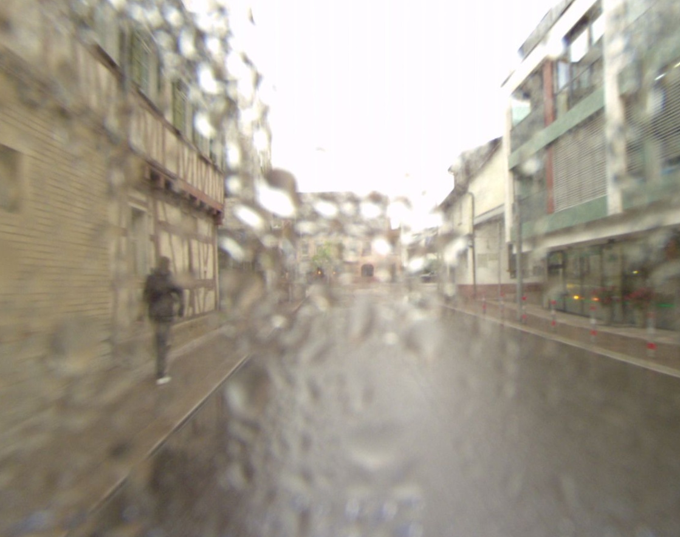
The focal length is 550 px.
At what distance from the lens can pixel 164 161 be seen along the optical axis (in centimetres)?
1080

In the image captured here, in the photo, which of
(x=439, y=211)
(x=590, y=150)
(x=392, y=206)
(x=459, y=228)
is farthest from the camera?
(x=392, y=206)

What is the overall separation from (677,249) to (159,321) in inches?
475

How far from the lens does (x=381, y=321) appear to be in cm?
1673

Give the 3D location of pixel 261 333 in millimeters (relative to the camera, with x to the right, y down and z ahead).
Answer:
(-2016, 1738, 14841)

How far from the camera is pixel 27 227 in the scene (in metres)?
6.15

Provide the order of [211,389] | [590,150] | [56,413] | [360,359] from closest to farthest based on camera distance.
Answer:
1. [56,413]
2. [211,389]
3. [360,359]
4. [590,150]

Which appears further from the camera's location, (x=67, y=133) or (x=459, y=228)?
(x=459, y=228)

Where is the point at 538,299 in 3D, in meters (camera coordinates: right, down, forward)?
(9.67, 1.52, 26.02)

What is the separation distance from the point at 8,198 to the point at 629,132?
12.9 meters

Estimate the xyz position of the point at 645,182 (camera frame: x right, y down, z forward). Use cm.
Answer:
(710, -197, 1234)

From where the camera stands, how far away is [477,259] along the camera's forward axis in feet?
90.2

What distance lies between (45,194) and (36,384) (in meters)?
2.13

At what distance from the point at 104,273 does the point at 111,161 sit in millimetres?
1621

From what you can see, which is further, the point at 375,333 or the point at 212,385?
the point at 375,333

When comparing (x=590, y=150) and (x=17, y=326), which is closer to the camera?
(x=17, y=326)

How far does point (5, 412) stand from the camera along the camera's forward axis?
5.53m

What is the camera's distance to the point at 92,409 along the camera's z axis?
6.85 m

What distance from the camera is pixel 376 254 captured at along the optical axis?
70.0 meters

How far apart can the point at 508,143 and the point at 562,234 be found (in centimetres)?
608

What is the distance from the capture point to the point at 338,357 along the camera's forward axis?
10.6 m

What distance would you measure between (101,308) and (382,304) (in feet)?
55.9

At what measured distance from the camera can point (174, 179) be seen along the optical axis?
37.3 ft
